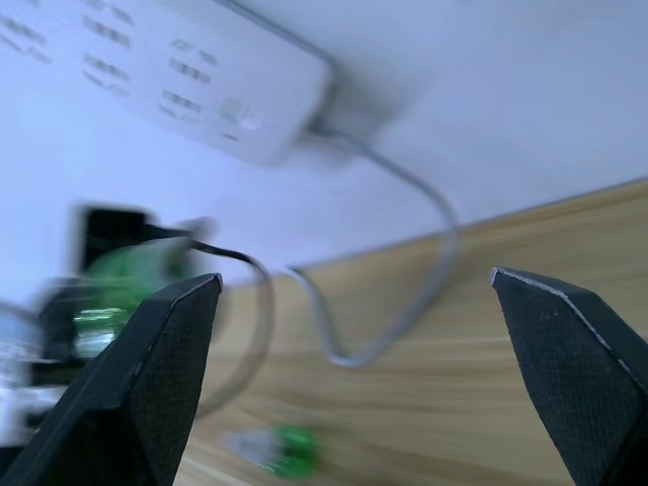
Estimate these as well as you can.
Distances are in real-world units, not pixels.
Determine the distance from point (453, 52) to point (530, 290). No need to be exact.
0.19 meters

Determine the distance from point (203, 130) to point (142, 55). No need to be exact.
0.06 meters

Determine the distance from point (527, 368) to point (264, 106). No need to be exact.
0.22 meters

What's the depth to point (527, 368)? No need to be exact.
0.09 meters

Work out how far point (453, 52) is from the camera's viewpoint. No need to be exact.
0.23 meters

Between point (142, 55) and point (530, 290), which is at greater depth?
point (142, 55)

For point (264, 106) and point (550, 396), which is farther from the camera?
point (264, 106)

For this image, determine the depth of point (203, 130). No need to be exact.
0.28 meters

